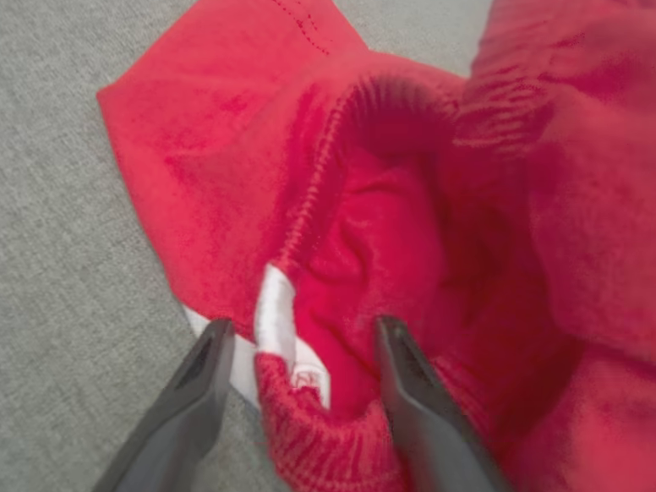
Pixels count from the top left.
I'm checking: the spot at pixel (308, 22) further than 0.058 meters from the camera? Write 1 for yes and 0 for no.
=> 1
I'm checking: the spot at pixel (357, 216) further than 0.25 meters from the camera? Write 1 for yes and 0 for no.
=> 0
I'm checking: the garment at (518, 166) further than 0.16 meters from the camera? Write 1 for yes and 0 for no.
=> 0
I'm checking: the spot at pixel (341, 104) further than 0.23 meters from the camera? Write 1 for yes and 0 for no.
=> 0
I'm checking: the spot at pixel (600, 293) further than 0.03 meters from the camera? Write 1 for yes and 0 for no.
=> 1
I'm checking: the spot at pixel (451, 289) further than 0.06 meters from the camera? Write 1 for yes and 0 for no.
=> 1
